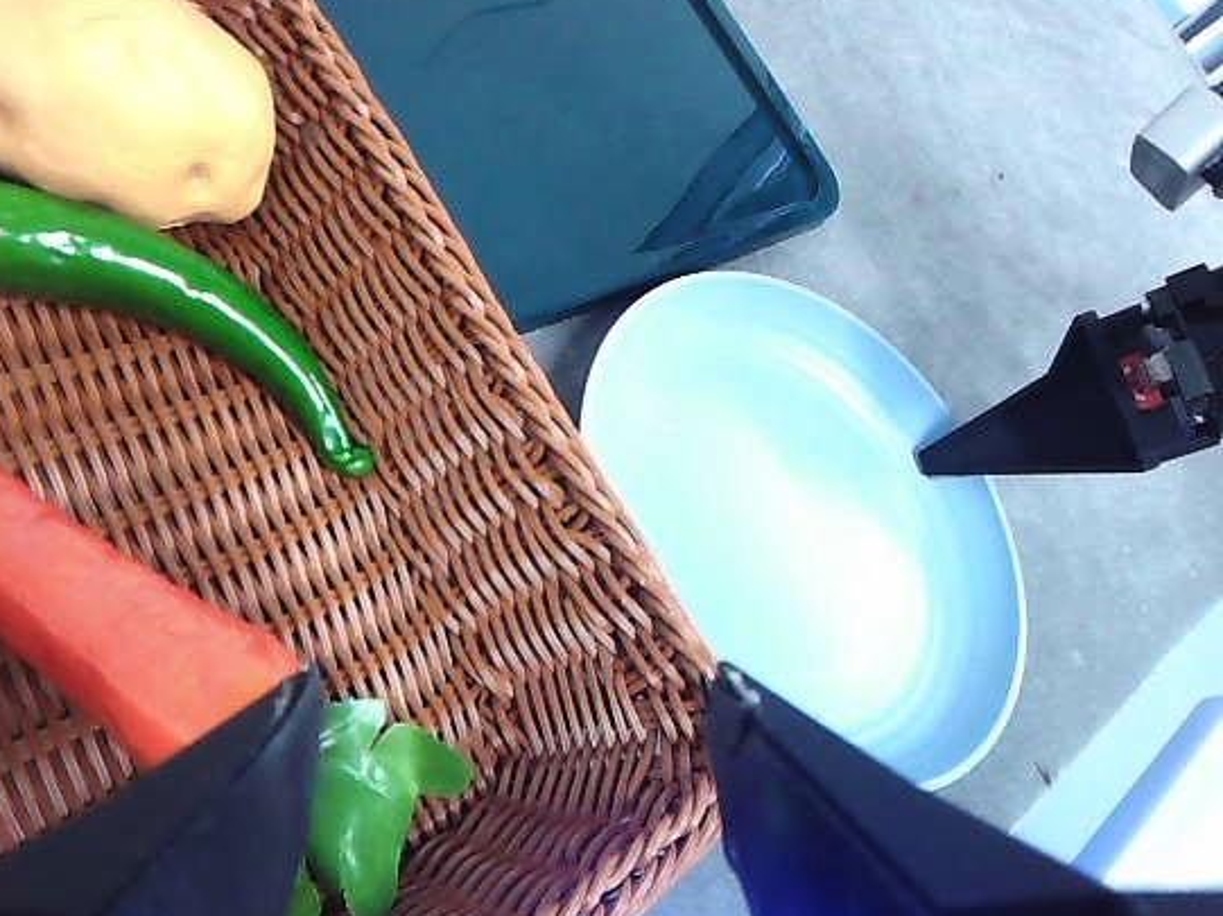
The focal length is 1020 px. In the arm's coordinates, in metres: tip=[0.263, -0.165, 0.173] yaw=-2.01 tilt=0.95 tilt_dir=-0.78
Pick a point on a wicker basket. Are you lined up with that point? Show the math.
Wicker basket: at (523, 602)
Going straight down, the gripper lands at: (243, 909)
Gap right in the picture ≈ 0.061 m
Gap up in the picture ≈ 0.079 m
Picture right, in the arm's axes = (cos(yaw), sin(yaw)) = (cos(-2.01), sin(-2.01)) = (-0.425, -0.905)
Picture up, in the arm's axes = (-sin(yaw), cos(yaw)) = (0.905, -0.425)
Move = gap right × picture right + gap up × picture up = 0.061 × (-0.425, -0.905) + 0.079 × (0.905, -0.425) = (0.046, -0.089) m
Goal = tip + move = (0.263, -0.165) + (0.046, -0.089) = (0.309, -0.254) m
Distance to move = √(0.046² + (-0.089)²) = 0.100 m
Lined up (within 0.02 m)? 0.100 ≥ 0.02, so no
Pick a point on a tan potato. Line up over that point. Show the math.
Tan potato: at (91, 84)
Going straight down, the gripper lands at: (243, 909)
Gap right in the picture ≈ -0.074 m
Gap up in the picture ≈ 0.171 m
Picture right, in the arm's axes = (cos(yaw), sin(yaw)) = (cos(-2.01), sin(-2.01)) = (-0.425, -0.905)
Picture up, in the arm's axes = (-sin(yaw), cos(yaw)) = (0.905, -0.425)
Move = gap right × picture right + gap up × picture up = -0.074 × (-0.425, -0.905) + 0.171 × (0.905, -0.425) = (0.186, -0.006) m
Goal = tip + move = (0.263, -0.165) + (0.186, -0.006) = (0.449, -0.171) m
Distance to move = √(0.186² + (-0.006)²) = 0.186 m
Already lined up (within 0.02 m)? 0.186 ≥ 0.02, so no
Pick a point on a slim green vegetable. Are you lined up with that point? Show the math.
Slim green vegetable: at (73, 268)
Going straight down, the gripper lands at: (243, 909)
Gap right in the picture ≈ -0.069 m
Gap up in the picture ≈ 0.144 m
Picture right, in the arm's axes = (cos(yaw), sin(yaw)) = (cos(-2.01), sin(-2.01)) = (-0.425, -0.905)
Picture up, in the arm's axes = (-sin(yaw), cos(yaw)) = (0.905, -0.425)
Move = gap right × picture right + gap up × picture up = -0.069 × (-0.425, -0.905) + 0.144 × (0.905, -0.425) = (0.160, 0.001) m
Goal = tip + move = (0.263, -0.165) + (0.160, 0.001) = (0.423, -0.164) m
Distance to move = √(0.160² + 0.001²) = 0.160 m
Lined up (within 0.02 m)? 0.160 ≥ 0.02, so no
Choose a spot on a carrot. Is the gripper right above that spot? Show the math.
Carrot: at (1, 559)
Going straight down, the gripper lands at: (243, 909)
Gap right in the picture ≈ -0.068 m
Gap up in the picture ≈ 0.062 m
Picture right, in the arm's axes = (cos(yaw), sin(yaw)) = (cos(-2.01), sin(-2.01)) = (-0.425, -0.905)
Picture up, in the arm's axes = (-sin(yaw), cos(yaw)) = (0.905, -0.425)
Move = gap right × picture right + gap up × picture up = -0.068 × (-0.425, -0.905) + 0.062 × (0.905, -0.425) = (0.085, 0.035) m
Goal = tip + move = (0.263, -0.165) + (0.085, 0.035) = (0.348, -0.130) m
Distance to move = √(0.085² + 0.035²) = 0.092 m
Lined up (within 0.02 m)? 0.092 ≥ 0.02, so no
